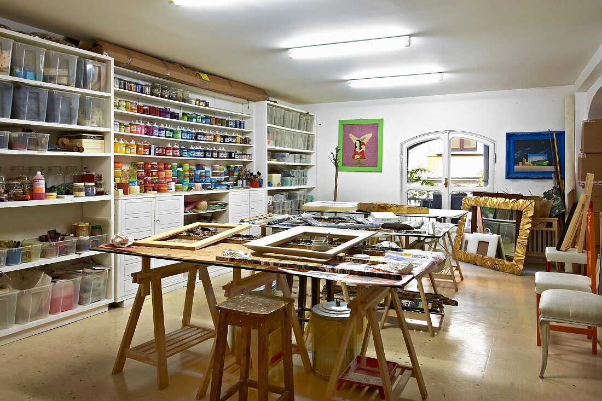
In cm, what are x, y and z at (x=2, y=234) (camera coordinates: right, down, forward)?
(-280, 32, 411)

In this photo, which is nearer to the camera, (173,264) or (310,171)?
(173,264)

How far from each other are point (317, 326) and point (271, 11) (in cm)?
269

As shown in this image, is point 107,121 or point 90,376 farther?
point 107,121

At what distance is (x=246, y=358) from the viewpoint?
8.79 ft

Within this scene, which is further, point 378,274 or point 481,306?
point 481,306

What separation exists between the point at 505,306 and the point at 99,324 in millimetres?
4249

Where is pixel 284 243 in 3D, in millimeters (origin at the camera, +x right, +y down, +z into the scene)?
(-117, 313, 3180)

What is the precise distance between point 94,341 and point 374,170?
5991 millimetres

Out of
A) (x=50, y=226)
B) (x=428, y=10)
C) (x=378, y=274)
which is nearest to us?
(x=378, y=274)

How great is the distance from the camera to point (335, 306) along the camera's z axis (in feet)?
10.6

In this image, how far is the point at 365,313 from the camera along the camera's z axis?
2529 millimetres

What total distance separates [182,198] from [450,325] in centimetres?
346

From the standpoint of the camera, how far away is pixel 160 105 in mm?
5859

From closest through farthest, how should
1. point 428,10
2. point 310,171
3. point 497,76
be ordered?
point 428,10 < point 497,76 < point 310,171

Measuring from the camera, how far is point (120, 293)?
15.4 ft

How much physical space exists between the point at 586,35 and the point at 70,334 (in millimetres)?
5778

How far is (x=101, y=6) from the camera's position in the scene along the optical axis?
378cm

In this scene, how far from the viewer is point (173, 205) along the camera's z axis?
5.40 metres

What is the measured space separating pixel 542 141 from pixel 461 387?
553 centimetres

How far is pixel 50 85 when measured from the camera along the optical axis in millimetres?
4008

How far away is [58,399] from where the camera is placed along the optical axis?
2.83 m

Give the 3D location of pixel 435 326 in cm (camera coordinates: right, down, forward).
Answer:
(129, 121, 420)
